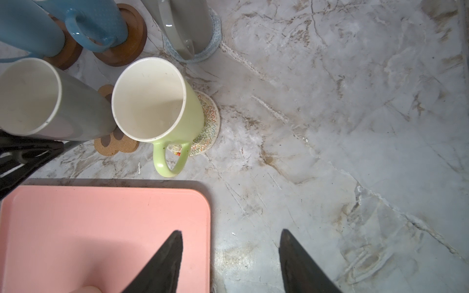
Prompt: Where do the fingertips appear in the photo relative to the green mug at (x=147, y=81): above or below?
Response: The fingertips appear below the green mug at (x=147, y=81) in the photo.

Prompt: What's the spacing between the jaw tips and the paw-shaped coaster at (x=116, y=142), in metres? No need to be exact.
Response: I estimate 0.28 m.

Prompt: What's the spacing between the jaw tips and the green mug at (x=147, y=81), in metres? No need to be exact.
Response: I estimate 0.19 m.

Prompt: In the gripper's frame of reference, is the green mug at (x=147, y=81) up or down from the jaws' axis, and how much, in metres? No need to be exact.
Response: The gripper should go 0.06 m up.

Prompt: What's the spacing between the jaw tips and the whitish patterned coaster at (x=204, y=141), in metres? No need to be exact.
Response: I estimate 0.18 m.

